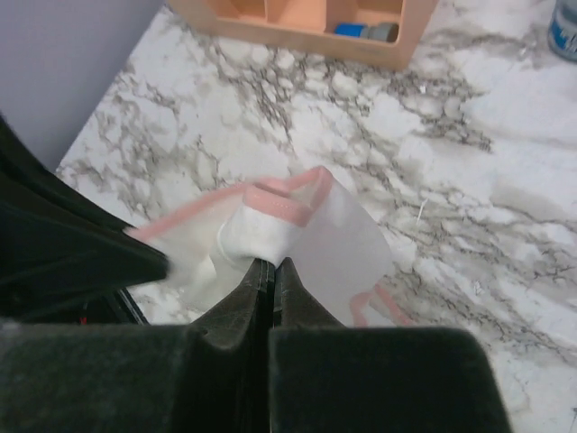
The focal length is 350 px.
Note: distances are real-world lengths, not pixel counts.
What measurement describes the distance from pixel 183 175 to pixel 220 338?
0.427 meters

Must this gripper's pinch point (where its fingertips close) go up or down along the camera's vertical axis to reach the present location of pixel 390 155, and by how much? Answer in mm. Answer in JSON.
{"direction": "up", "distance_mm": 81}

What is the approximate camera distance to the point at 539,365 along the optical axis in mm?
258

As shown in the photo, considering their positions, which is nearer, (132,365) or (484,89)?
(132,365)

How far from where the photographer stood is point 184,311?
0.417m

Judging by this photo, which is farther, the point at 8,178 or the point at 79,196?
the point at 79,196

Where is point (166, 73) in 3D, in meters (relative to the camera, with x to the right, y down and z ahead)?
(-0.188, -0.219, 0.528)

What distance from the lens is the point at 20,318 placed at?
0.569ft

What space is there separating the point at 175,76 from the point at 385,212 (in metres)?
0.377

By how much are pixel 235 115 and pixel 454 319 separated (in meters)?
0.334

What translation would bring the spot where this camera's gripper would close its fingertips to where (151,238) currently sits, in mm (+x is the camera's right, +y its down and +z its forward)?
(-71, -9, 46)

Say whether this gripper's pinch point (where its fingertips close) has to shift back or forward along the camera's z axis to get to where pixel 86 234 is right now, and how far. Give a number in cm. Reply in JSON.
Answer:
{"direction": "forward", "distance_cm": 2.2}

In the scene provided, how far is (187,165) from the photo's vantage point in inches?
18.33

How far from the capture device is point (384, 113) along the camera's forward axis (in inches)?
14.00

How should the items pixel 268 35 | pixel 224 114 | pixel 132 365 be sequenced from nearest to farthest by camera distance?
pixel 132 365
pixel 268 35
pixel 224 114

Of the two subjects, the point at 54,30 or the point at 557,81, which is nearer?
the point at 557,81

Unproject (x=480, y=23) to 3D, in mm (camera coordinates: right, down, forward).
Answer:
(179, -185, 331)

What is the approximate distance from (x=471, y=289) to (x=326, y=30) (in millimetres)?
285

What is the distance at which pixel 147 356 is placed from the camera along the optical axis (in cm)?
3.1

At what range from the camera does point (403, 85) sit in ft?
1.156

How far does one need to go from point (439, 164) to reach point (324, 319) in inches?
11.07

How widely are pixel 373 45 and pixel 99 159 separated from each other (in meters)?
0.451

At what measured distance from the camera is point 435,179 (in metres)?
0.320

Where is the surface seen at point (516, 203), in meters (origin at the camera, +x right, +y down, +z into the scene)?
(0.184, -0.013, 0.286)

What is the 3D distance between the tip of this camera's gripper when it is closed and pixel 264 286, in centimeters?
4.3

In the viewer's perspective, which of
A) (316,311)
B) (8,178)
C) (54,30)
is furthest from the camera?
(54,30)

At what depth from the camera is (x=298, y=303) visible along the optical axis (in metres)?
0.091
